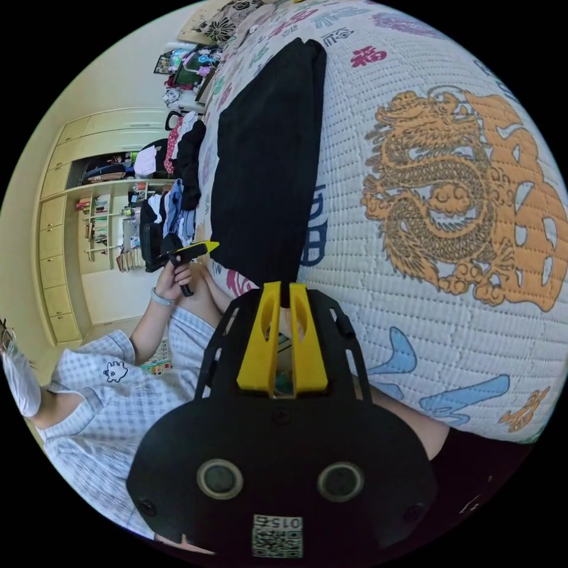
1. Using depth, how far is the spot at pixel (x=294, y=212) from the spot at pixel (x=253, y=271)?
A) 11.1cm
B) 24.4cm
A)
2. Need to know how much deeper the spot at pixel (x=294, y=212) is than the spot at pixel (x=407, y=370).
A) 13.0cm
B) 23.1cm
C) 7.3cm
C)
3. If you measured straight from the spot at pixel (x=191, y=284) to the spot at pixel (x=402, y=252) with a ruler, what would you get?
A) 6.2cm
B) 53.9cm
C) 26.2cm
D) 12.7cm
B)
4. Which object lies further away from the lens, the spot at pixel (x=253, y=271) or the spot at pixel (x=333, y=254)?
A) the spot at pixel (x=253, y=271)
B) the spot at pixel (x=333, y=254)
A)
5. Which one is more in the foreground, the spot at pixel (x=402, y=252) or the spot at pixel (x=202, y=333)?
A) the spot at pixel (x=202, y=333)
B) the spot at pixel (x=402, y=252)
B)
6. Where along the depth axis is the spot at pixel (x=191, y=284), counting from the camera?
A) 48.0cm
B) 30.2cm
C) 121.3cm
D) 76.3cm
A)
